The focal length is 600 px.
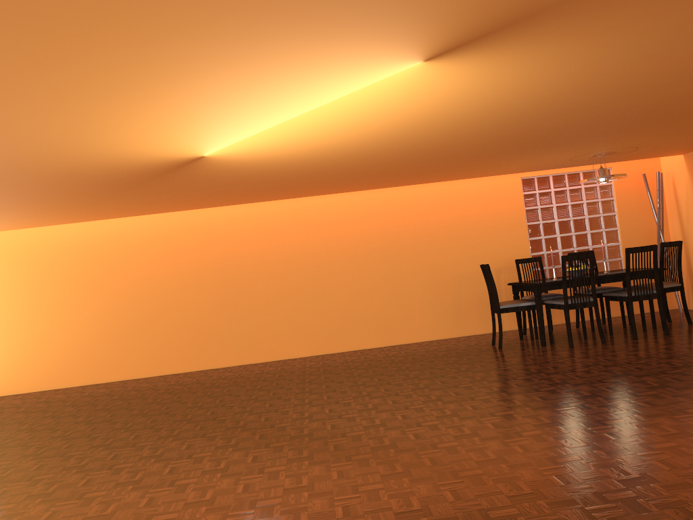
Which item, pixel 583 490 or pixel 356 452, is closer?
pixel 583 490

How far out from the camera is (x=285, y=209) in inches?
264

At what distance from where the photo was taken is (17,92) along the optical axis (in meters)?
2.27

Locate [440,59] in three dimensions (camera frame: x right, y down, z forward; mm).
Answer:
(390, -826, 2480)

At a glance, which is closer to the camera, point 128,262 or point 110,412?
point 110,412

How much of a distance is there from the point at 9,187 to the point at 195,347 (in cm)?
304

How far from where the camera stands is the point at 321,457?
116 inches

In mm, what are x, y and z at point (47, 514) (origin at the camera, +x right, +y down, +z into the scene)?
(-1301, 1107, 2607)

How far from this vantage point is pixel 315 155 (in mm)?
4151

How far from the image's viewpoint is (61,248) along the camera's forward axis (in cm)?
654

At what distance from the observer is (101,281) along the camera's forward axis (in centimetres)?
656

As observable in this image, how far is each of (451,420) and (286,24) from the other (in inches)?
90.8

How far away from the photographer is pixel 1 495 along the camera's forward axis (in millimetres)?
2955

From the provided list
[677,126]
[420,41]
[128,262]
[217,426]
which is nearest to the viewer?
[420,41]

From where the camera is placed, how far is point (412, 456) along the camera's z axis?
280 cm

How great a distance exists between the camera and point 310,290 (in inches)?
264

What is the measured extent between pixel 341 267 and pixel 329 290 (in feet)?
0.94

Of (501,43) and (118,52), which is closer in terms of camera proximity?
(118,52)

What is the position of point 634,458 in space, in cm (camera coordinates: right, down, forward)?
(117, 81, 243)

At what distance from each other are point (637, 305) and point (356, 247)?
10.9 ft

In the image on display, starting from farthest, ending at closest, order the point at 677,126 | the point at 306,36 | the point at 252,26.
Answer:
the point at 677,126, the point at 306,36, the point at 252,26

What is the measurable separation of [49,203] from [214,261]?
2112mm

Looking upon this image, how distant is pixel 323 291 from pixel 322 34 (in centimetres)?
478
